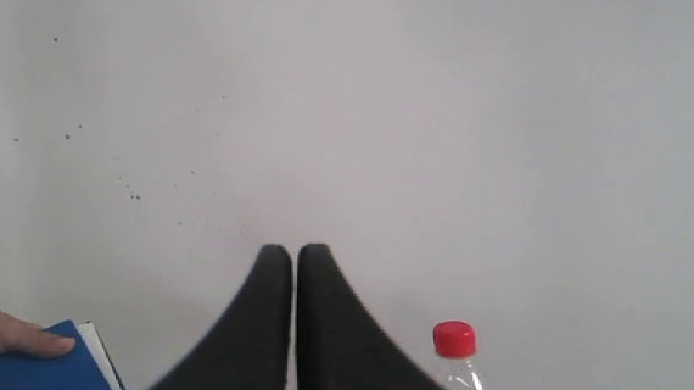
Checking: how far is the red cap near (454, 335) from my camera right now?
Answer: 47.8 cm
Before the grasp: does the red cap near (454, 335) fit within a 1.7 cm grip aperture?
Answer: no
